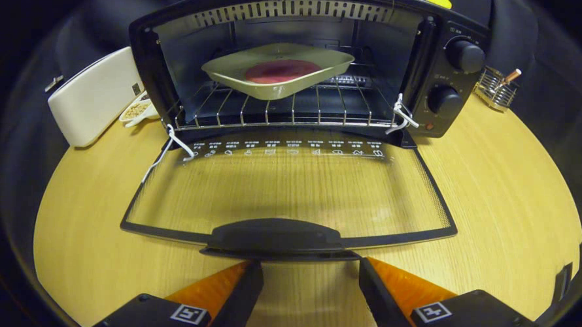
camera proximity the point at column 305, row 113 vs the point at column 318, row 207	point at column 318, row 207
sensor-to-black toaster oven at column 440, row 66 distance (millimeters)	143
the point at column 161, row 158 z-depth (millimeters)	224
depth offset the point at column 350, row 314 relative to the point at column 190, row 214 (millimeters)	-66
